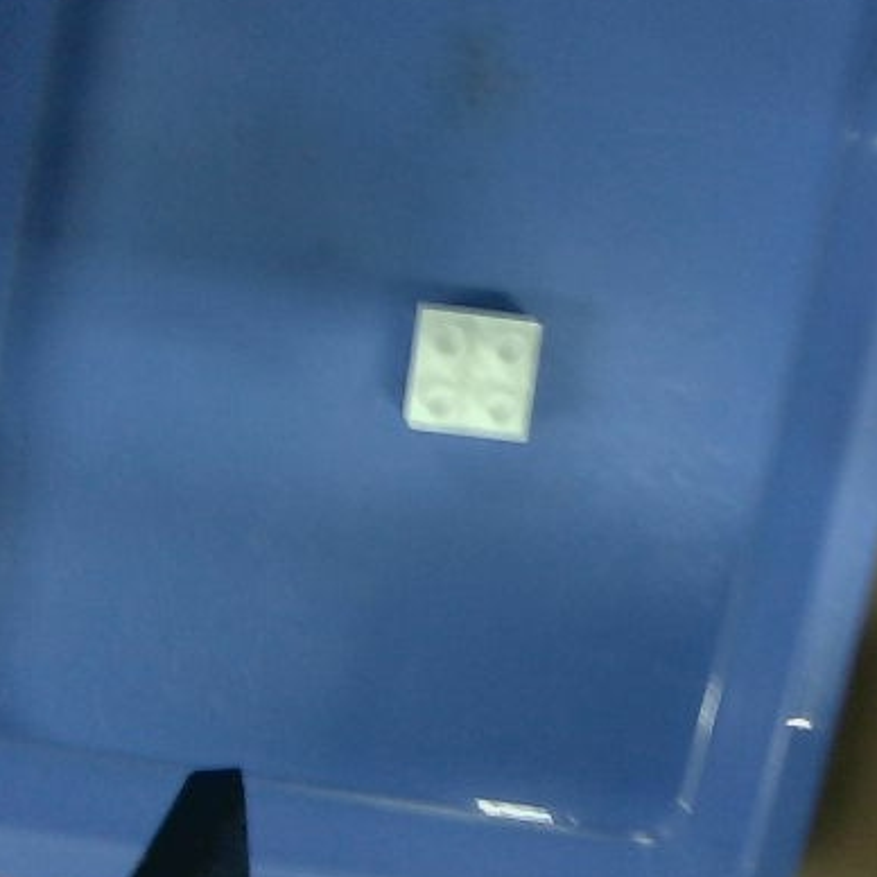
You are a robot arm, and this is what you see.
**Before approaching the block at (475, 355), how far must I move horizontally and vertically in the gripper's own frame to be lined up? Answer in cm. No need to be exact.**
2 to the left and 6 up

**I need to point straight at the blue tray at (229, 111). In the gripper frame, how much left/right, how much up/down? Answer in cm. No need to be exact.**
8 to the left and 12 up

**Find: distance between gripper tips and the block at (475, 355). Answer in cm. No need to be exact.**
14

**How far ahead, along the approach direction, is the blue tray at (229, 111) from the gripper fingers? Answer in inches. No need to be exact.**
5

